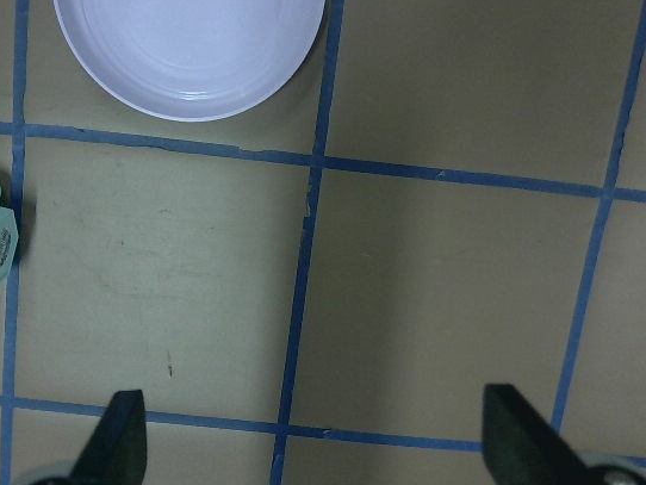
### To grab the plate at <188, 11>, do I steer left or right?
Should be left.

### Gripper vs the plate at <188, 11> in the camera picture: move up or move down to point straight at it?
Direction: up.

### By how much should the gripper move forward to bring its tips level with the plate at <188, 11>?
Approximately 0.286 m.

